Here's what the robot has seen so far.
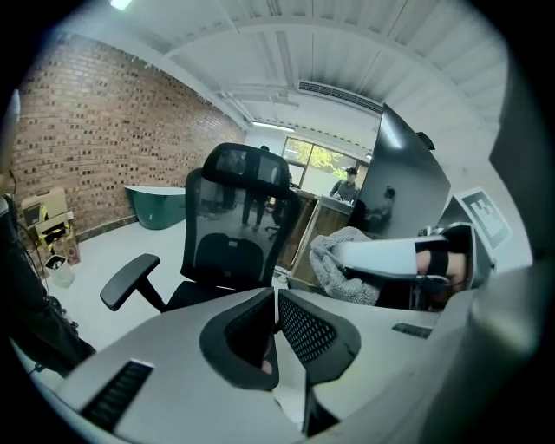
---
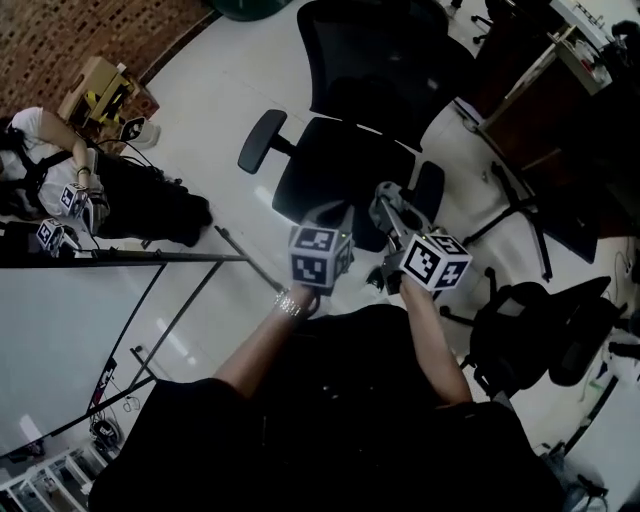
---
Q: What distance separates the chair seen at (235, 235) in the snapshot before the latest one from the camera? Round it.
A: 22 in
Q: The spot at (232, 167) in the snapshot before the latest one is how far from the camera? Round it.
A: 19 in
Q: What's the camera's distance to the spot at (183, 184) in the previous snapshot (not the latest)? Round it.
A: 89 in
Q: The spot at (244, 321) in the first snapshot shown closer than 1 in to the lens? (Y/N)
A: N
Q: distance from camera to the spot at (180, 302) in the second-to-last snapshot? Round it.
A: 19 in
